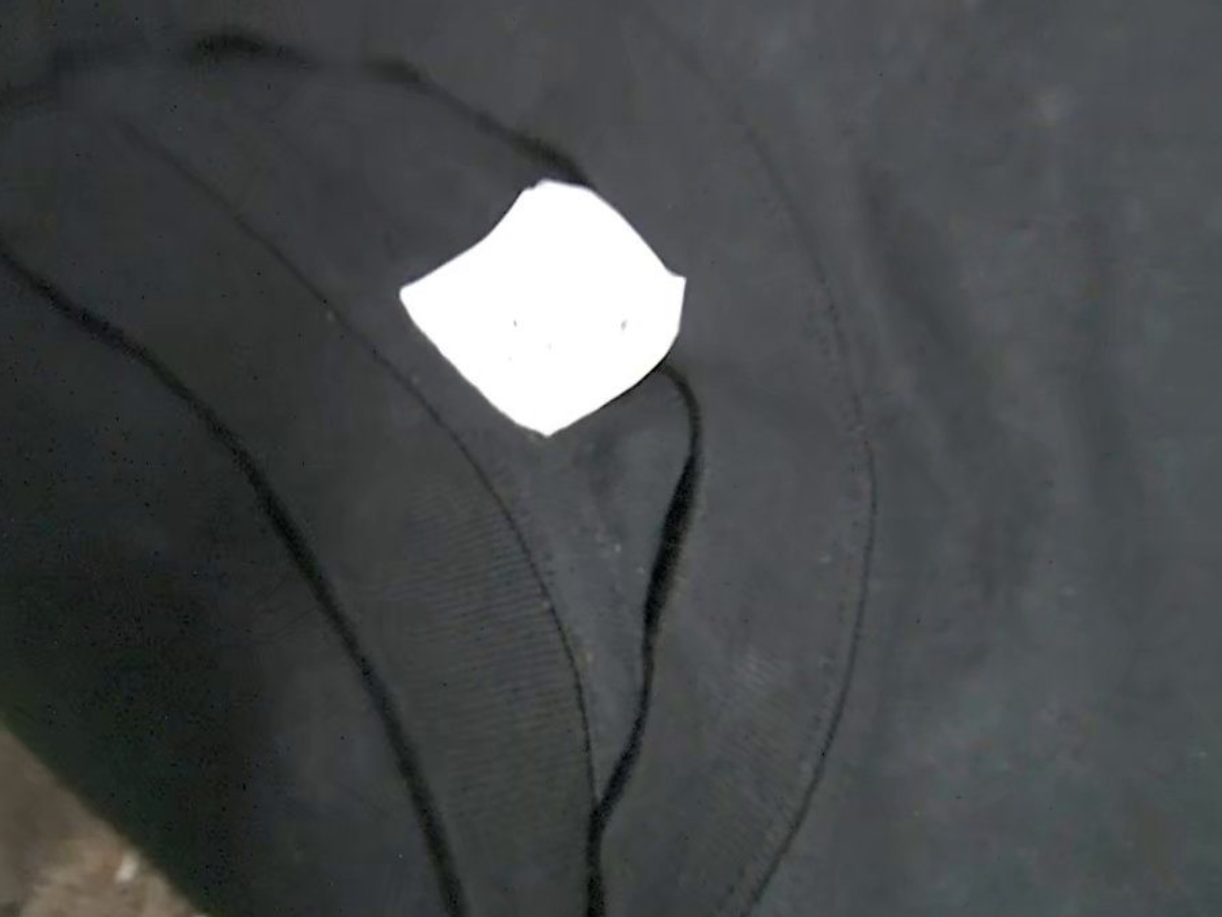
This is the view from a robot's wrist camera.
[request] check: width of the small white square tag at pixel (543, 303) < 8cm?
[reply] Yes.
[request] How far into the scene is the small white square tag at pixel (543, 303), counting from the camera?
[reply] 13.6cm.
